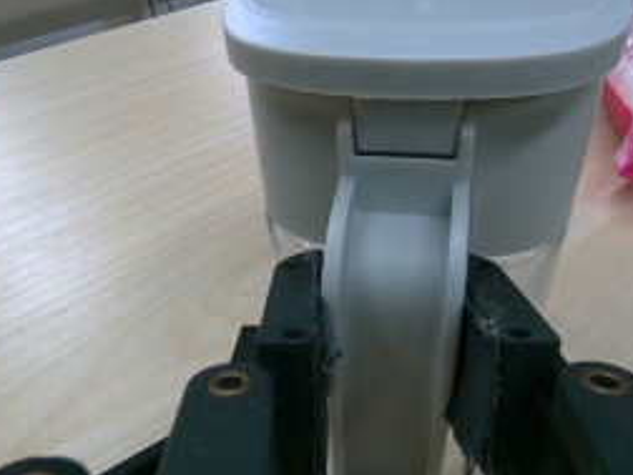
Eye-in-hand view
From the viewpoint of this photo, pixel (x=3, y=207) is 0.279 m away.
As the crow flies, pixel (x=111, y=375) to pixel (x=312, y=388) is 0.136 m.
The depth at pixel (x=543, y=335) is 0.073 m.
From pixel (x=503, y=307) to pixel (x=252, y=237) it is 0.171 m.
Of the two, pixel (x=503, y=307) and pixel (x=252, y=237), the one nearest the camera is pixel (x=503, y=307).
The depth of pixel (x=312, y=388) is 0.076 m.
Pixel (x=1, y=177) lies at roughly 0.301 m from the camera.
From where the picture was taken, pixel (x=111, y=375) is about 0.189 m away.
